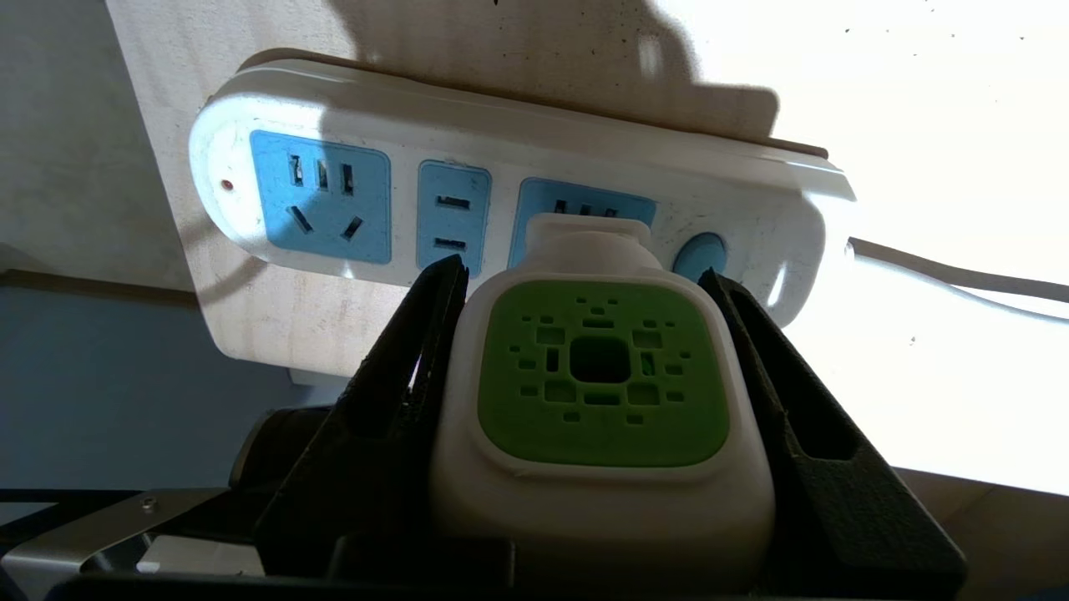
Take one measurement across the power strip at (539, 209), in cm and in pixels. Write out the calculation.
Real span ≈ 19.1 cm
Opposite edges: (190, 143), (826, 263)
Apparent span = √((826 - 190)² + (263 - 143)²) = 647 px
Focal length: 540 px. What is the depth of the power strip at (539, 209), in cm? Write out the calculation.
Distance = focal length · real span / apparent span = 540 · 19.1 / 647 = 15.9 cm
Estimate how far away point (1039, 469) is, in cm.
22.5
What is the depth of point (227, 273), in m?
0.21
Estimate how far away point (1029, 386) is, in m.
0.21
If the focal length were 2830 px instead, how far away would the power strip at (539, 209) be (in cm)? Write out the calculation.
Distance = focal length · real span / apparent span = 2830 · 19.1 / 647 = 83.5 cm
